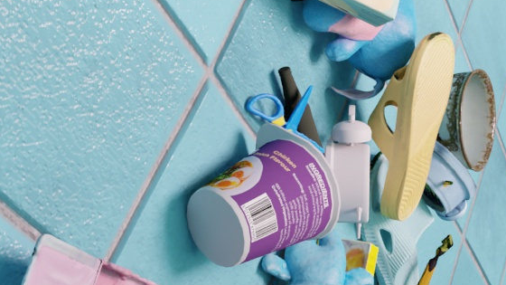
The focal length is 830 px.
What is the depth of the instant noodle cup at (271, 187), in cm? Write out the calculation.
Opposite edges: (211, 262), (321, 153)
Physical size across the line of sight ≈ 15.8 cm
Apparent size = √((321 − 211)² + (262 − 153)²) = 155 px
Depth = focal length × physical size / apparent size = 830 × 15.8 / 155 = 84.6 cm
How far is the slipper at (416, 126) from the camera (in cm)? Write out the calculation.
Opposite edges: (434, 32), (384, 216)
Physical size across the line of sight ≈ 24.7 cm
Apparent size = √((434 − 384)² + (216 − 32)²) = 191 px
Depth = focal length × physical size / apparent size = 830 × 24.7 / 191 = 107.3 cm
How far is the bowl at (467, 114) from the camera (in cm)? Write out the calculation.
Opposite edges: (482, 69), (465, 166)
Physical size across the line of sight ≈ 15.4 cm
Apparent size = √((482 − 465)² + (166 − 69)²) = 98 px
Depth = focal length × physical size / apparent size = 830 × 15.4 / 98 = 130.4 cm
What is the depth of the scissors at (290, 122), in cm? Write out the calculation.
Opposite edges: (246, 100), (323, 152)
Physical size across the line of sight ≈ 10.5 cm
Apparent size = √((323 − 246)² + (152 − 100)²) = 93 px
Depth = focal length × physical size / apparent size = 830 × 10.5 / 93 = 93.7 cm
